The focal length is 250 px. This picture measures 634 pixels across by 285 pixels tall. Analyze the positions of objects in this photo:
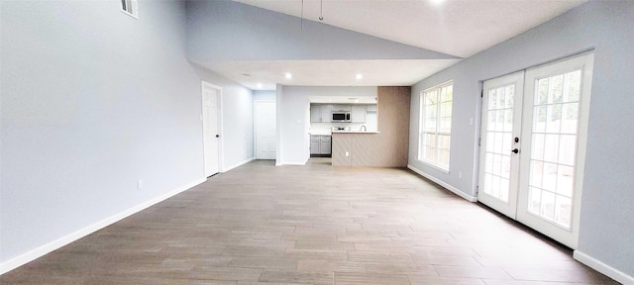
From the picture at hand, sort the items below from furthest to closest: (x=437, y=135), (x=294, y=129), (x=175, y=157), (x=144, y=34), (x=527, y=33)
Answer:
1. (x=294, y=129)
2. (x=437, y=135)
3. (x=175, y=157)
4. (x=144, y=34)
5. (x=527, y=33)

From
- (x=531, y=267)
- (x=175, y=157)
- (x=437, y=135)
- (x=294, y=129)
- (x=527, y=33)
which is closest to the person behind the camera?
(x=531, y=267)

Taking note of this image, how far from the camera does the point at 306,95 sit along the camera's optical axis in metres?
7.16

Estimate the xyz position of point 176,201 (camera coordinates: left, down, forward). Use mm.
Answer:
(2141, 900, 3799)

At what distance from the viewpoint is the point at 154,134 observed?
12.0ft

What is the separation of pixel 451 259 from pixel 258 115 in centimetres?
710

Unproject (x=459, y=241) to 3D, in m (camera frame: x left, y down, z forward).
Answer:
(-1.45, 1.01, 2.53)

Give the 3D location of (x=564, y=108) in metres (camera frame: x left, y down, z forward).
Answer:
(-2.44, -0.34, 2.46)

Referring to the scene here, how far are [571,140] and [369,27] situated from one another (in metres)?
2.80

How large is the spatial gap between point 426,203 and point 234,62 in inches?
158

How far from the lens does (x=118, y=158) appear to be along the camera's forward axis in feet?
9.96

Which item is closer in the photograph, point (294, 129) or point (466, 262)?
point (466, 262)

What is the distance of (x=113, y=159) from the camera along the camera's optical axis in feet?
9.74

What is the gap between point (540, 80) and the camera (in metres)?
2.76

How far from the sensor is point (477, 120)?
12.4 ft

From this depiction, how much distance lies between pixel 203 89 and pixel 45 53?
2.95 meters

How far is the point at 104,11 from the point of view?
2.85 m

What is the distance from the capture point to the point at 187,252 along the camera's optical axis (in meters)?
2.27

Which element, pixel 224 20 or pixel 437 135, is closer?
pixel 224 20

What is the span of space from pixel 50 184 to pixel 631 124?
189 inches

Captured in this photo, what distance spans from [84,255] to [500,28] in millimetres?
4823

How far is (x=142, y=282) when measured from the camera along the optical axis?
1854 millimetres
